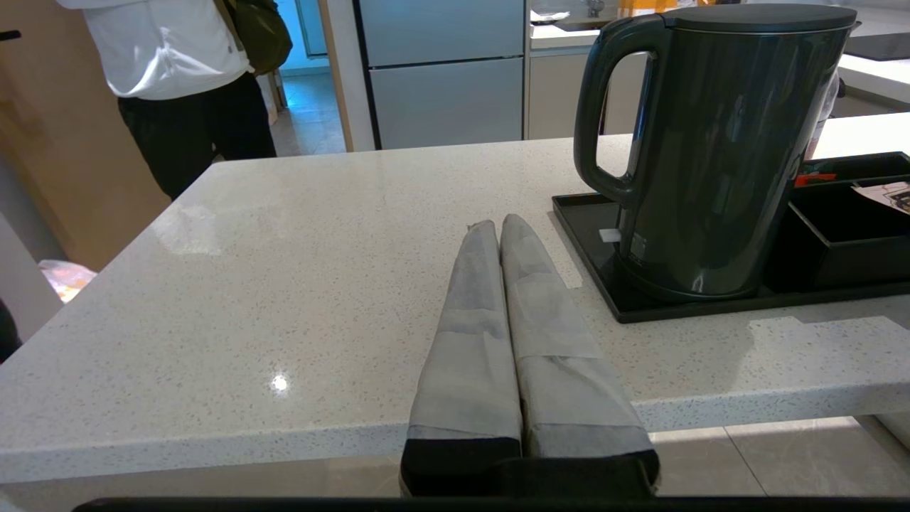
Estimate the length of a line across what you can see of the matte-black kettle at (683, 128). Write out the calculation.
Actual size ~ 18.6 cm
Opposite edges: (580, 91), (797, 169)
Size in pixels = sqrt((797 - 580)**2 + (169 - 91)**2) = 231 px
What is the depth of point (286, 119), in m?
4.74
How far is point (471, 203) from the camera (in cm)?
65.5
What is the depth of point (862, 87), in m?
1.19
